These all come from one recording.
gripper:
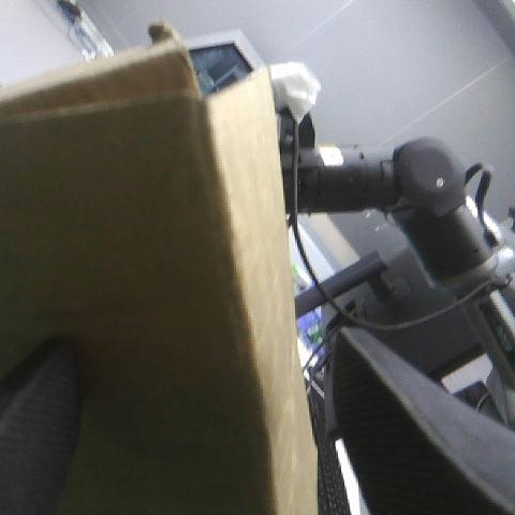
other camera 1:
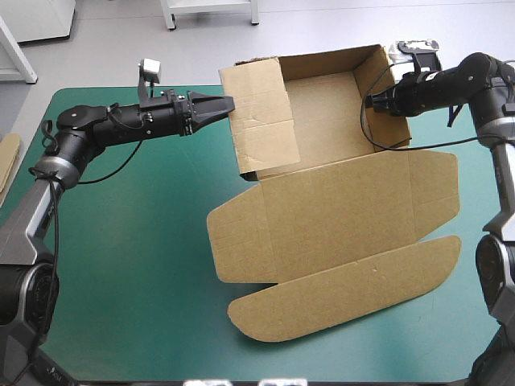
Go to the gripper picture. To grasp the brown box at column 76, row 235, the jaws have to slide left.
